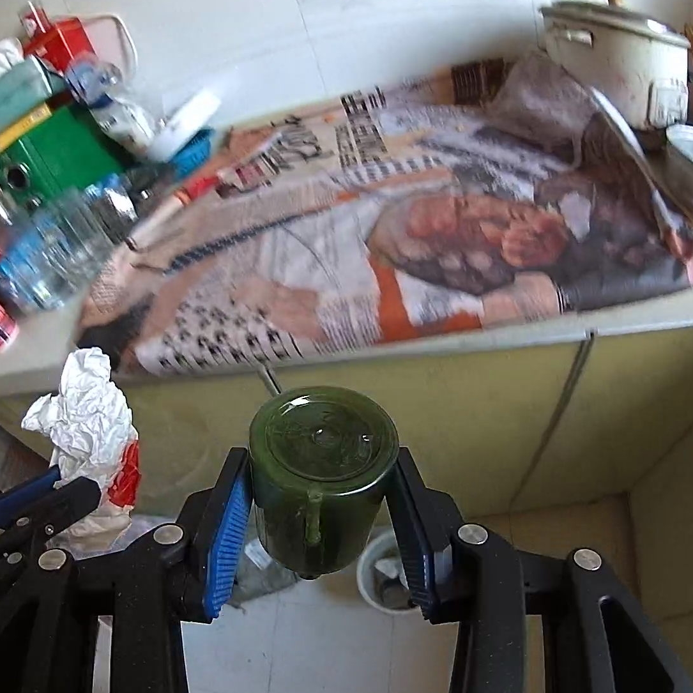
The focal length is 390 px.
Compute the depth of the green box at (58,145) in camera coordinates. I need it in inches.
17.9 inches

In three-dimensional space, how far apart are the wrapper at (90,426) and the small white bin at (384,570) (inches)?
27.6 inches

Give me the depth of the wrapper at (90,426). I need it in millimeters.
182 millimeters

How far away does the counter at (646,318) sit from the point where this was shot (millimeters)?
261 millimeters

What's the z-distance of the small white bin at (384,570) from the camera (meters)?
0.708 meters

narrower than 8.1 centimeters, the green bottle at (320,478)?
Yes

